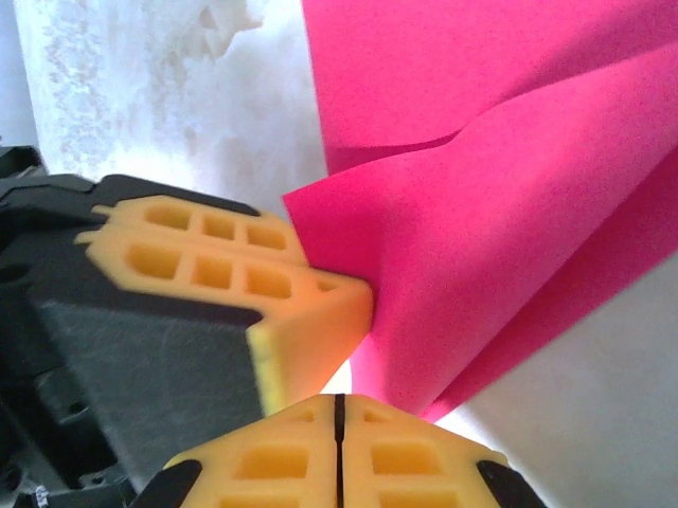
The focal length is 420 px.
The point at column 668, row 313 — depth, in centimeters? The camera is 6.4 cm from the point at column 668, row 313.
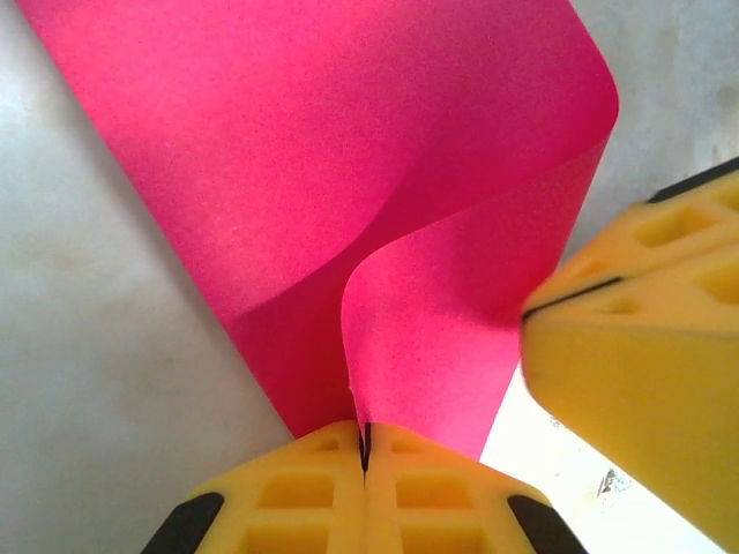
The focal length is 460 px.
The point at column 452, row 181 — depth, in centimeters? The camera is 9.7 cm from the point at column 452, row 181.
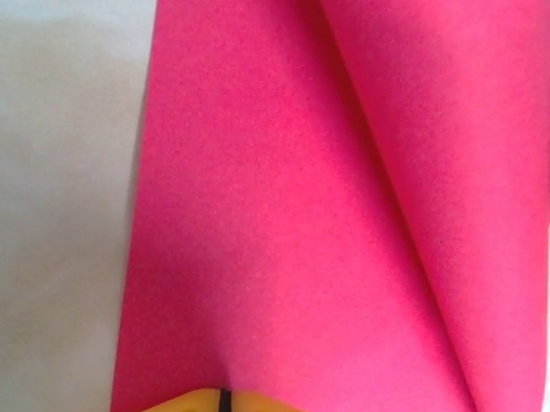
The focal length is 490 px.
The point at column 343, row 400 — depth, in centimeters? The camera is 10.4 cm from the point at column 343, row 400.
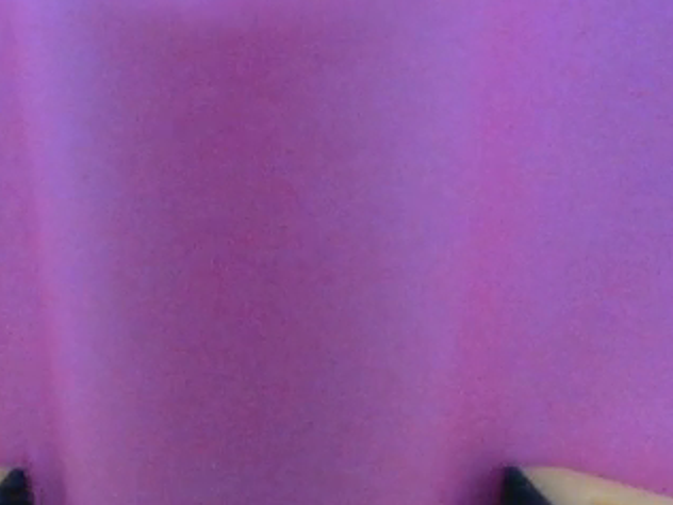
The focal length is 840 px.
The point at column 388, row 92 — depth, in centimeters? The camera is 7.5 cm from the point at column 388, row 92.
